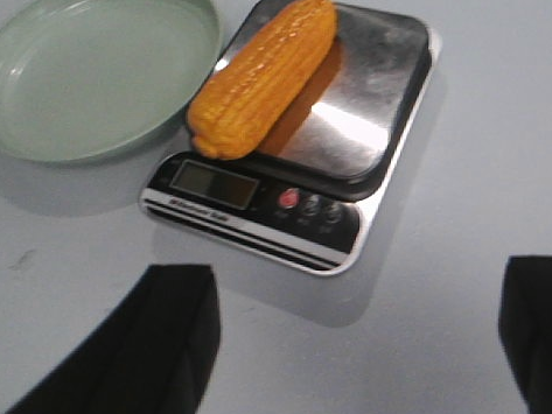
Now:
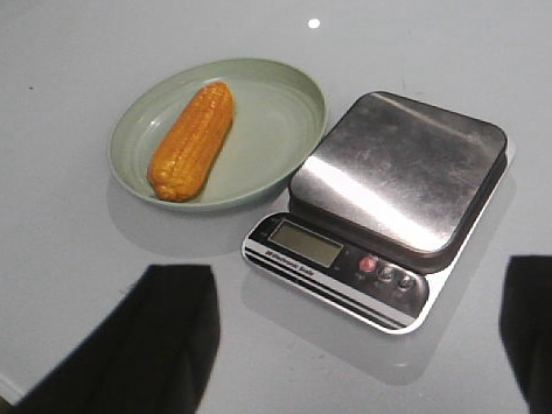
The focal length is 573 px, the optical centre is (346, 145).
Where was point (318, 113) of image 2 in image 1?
[211, 29]
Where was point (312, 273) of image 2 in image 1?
[226, 218]
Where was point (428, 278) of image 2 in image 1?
[359, 205]
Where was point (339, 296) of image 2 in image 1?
[259, 241]
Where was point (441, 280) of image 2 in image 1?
[374, 205]
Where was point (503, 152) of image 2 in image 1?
[426, 48]
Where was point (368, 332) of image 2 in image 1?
[298, 276]
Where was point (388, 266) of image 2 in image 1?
[311, 198]
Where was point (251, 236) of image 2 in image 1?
[150, 184]
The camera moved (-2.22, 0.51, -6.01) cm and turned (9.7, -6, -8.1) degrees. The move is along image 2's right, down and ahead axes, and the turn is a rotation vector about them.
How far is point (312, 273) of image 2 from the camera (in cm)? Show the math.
Same point in image 1: (226, 218)
Lens distortion: small
Corrected for the turn = (226, 218) rotated by (-9.7, 6, 8.1) degrees = (268, 303)
Disparity in x = 268 - 312 = -44 px
Pixels from centre = 268 - 346 = -78 px
Depth = (focal length * move right - pixels from centre * move ahead) / disparity = (573 * (-2.22) - (-78) * (-6.01)) / (-44) = (-1272.06 - 468.78) / (-44) = -1740.84 / (-44) = 39.6 cm
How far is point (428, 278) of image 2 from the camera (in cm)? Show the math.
Same point in image 1: (359, 205)
Lens distortion: small
Corrected for the turn = (359, 205) rotated by (-9.7, 6, 8.1) degrees = (405, 312)
Disparity in y = 312 - 278 = 34 px
Pixels from centre = 312 - 145 = 167 px
Depth = (focal length * move down - pixels from centre * move ahead) / disparity = (573 * 0.51 - 167 * (-6.01)) / 34 = (292.23 - (-1003.67)) / 34 = 1295.9 / 34 = 38.1 cm
